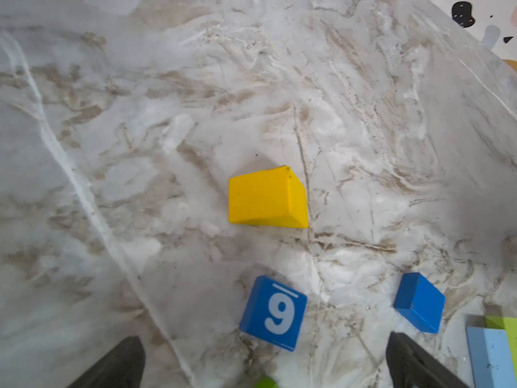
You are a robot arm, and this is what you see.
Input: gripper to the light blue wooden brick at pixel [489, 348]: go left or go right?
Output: right
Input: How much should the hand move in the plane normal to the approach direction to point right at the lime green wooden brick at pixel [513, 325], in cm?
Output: right 21.7 cm / down 9.1 cm
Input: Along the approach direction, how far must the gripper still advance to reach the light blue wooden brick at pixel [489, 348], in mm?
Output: 66 mm
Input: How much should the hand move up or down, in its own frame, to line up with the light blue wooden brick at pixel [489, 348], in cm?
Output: down 9.1 cm
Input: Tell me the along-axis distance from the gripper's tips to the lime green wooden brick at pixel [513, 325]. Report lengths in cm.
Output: 8.6 cm
